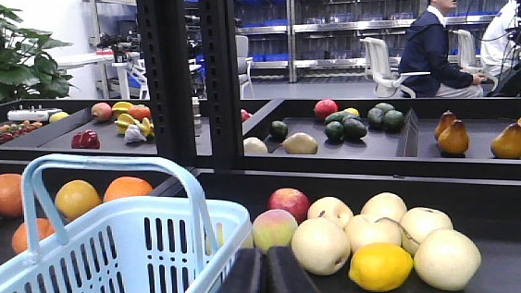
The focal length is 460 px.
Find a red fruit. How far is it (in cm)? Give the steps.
Pixel: (325, 106)
Edges: (314, 114), (334, 102)
Size in the image = sqrt((334 - 314)^2 + (114 - 102)^2) = 23 px
True size ≈ 7.9 cm
Depth = focal length * true size / size in the image = 460 * 7.9 / 23 = 158.0 cm
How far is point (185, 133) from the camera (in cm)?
102.8
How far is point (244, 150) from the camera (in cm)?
111.8
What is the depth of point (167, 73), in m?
0.97
